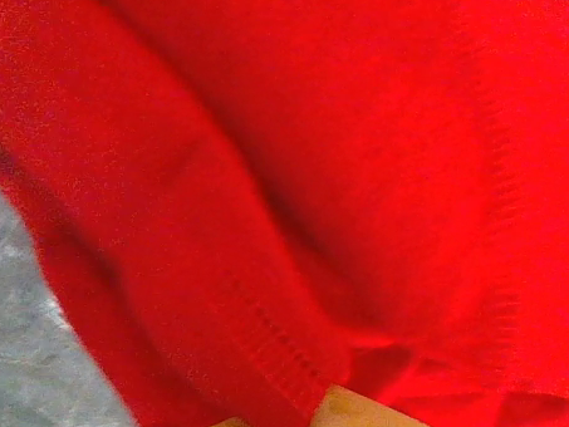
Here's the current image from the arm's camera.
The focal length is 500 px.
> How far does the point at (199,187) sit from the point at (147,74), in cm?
2.6 centimeters
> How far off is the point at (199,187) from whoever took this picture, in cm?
10.6 centimeters
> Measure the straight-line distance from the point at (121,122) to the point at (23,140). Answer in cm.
2.1 centimeters
